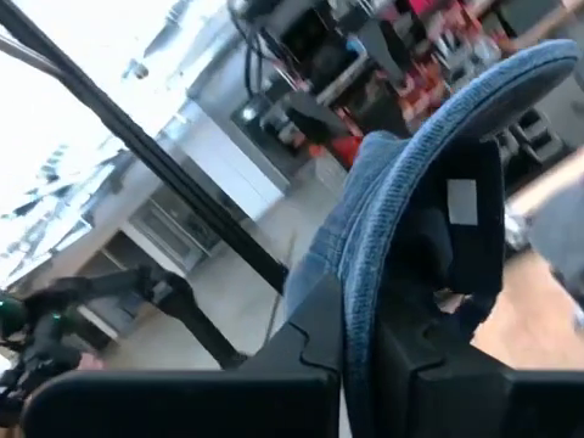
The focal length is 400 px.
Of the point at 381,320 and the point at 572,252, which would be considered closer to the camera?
the point at 381,320

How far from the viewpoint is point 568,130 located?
2484 mm

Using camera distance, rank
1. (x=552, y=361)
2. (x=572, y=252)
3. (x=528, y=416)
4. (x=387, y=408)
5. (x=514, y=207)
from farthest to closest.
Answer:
1. (x=514, y=207)
2. (x=552, y=361)
3. (x=572, y=252)
4. (x=387, y=408)
5. (x=528, y=416)

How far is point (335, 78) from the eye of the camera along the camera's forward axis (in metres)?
0.386

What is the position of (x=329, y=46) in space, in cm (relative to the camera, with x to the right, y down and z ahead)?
(3.7, -16.9, 38.4)

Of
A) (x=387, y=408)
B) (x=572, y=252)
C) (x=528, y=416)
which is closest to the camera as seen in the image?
(x=528, y=416)

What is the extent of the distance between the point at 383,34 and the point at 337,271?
343mm

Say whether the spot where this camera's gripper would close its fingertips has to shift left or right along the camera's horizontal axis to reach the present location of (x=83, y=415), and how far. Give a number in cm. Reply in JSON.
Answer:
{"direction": "left", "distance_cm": 3.4}

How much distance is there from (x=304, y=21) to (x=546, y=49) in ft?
1.097

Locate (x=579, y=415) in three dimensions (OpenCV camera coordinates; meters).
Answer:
(0.026, 0.018, 0.034)

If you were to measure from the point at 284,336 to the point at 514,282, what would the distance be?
0.757m

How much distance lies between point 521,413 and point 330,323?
0.041 metres

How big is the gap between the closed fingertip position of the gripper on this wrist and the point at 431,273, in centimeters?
3.4

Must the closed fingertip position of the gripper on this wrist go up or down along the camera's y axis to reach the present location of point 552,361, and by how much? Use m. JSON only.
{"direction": "down", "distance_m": 0.183}

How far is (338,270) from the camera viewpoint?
0.101 m

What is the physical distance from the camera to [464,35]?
82.99 inches

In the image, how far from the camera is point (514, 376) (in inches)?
1.35

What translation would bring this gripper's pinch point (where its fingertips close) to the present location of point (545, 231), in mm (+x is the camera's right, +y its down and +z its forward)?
(286, -4, 342)

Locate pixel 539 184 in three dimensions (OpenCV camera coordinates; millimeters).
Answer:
(547, -76, 841)

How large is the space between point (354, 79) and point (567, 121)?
2.892 meters

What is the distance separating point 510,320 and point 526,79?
672 mm

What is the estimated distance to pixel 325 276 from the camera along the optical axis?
0.101m

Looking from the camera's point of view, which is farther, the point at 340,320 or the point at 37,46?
the point at 37,46

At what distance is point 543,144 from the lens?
222.1cm

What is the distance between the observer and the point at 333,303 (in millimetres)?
82

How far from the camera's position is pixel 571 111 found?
103.50 inches

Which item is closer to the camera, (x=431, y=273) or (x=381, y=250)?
(x=381, y=250)
